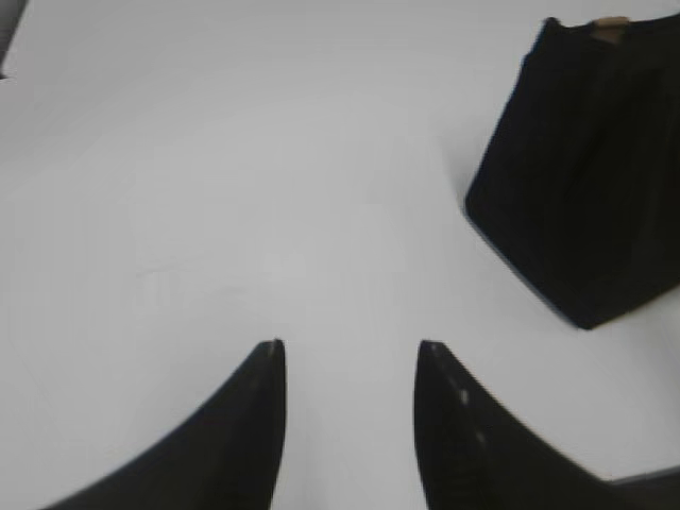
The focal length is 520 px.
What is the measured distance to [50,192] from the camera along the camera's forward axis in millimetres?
508

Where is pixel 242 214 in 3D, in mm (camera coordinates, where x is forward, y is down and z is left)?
(490, -25, 95)

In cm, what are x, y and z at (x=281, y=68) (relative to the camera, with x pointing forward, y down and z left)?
(66.1, -21.7, 7.9)

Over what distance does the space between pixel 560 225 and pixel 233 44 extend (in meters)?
0.510

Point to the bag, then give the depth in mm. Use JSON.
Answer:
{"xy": [595, 181], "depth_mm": 355}

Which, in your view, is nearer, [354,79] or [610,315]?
[610,315]

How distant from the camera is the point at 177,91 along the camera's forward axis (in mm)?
628

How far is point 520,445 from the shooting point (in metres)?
0.078

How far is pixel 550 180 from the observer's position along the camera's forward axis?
0.381 m

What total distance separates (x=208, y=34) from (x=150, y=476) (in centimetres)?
74.5

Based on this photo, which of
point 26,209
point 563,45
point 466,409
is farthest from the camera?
point 26,209

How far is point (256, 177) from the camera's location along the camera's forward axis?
523 millimetres

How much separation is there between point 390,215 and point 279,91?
239 millimetres

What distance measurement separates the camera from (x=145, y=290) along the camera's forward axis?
0.432 metres

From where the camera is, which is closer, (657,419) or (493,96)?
(657,419)

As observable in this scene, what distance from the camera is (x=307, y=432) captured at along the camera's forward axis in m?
0.351

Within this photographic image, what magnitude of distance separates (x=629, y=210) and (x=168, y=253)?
36.1 cm

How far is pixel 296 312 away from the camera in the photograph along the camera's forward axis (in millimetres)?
418
